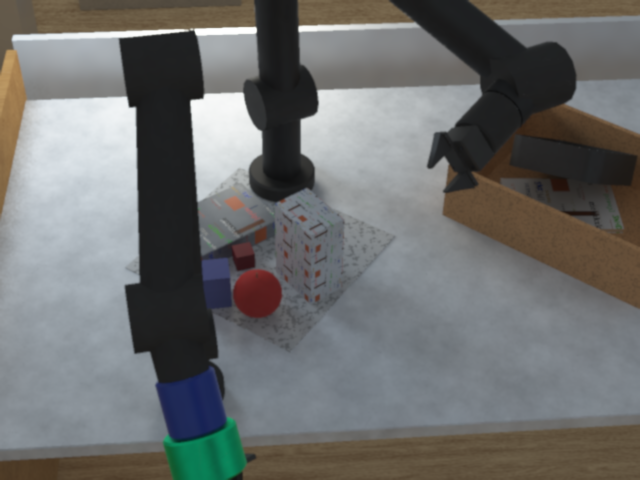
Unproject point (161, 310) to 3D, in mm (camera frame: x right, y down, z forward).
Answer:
(-168, 75, 1125)

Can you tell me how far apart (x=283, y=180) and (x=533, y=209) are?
1.549 ft

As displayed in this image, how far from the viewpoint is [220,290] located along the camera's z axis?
1.78 metres

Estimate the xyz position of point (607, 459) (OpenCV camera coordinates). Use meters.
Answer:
(0.667, 0.509, 2.459)

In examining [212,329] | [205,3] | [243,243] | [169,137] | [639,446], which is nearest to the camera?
[169,137]

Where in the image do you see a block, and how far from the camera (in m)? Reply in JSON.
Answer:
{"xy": [217, 283], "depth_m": 1.765}

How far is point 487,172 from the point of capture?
206.6 centimetres

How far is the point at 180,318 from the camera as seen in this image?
3.704 ft

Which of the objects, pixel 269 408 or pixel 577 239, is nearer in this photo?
pixel 269 408

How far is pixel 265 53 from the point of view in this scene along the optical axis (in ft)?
5.99

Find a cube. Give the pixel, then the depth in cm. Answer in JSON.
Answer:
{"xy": [243, 256], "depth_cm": 185.2}

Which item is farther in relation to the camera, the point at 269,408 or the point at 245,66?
the point at 245,66

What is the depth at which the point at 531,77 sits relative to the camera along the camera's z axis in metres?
1.53

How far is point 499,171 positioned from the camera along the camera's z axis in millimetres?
2085

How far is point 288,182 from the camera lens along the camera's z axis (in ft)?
6.56

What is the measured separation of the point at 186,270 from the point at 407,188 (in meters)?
0.96

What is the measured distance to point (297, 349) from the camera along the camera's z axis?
68.58 inches

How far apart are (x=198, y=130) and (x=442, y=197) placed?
0.53 m

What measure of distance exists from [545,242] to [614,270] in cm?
13.1
